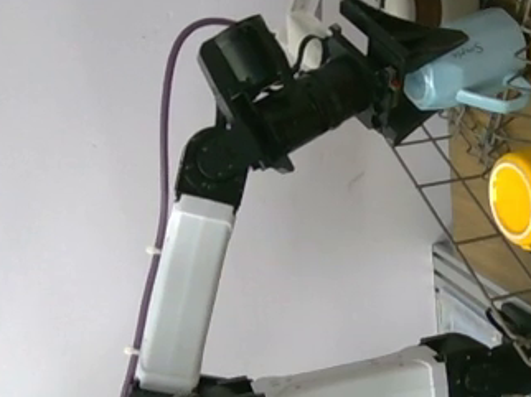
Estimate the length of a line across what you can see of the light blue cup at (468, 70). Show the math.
Actual size ≈ 8.5 cm
Opposite edges: (468, 17), (468, 104)
Size in pixels = 104 − 17 = 87 px
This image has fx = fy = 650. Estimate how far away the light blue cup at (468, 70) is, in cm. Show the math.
Depth = focal length × actual size ÷ size in pixels = 650 × 8.5 ÷ 87 = 63.5 cm
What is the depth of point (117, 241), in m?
0.84
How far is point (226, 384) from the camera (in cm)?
64.0
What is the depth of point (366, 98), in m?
0.61
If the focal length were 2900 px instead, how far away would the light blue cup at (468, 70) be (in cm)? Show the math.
Depth = focal length × actual size ÷ size in pixels = 2900 × 8.5 ÷ 87 = 283.3 cm
